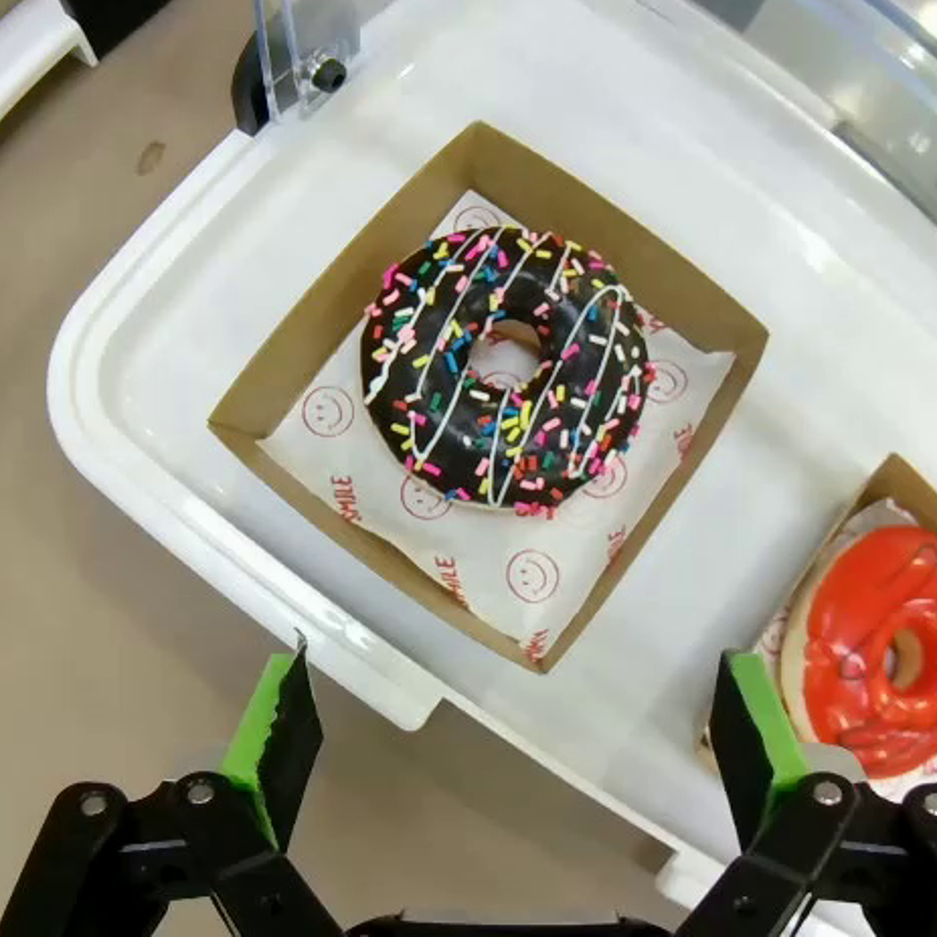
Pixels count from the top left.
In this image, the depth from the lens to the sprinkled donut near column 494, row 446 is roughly two hundred fifteen millimetres.
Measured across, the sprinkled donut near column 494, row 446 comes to eighty-nine millimetres.
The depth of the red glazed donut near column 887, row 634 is two hundred twenty-six millimetres.
